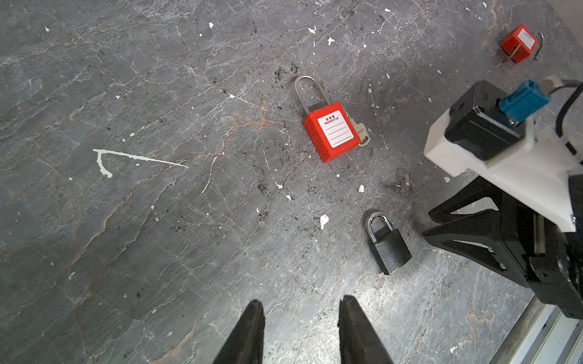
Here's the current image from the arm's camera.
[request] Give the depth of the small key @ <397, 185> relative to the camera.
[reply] Roughly 10.5 in
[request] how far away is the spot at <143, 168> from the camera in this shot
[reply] Roughly 8.3 in
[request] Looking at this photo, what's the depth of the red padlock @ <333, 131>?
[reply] Roughly 9.4 in
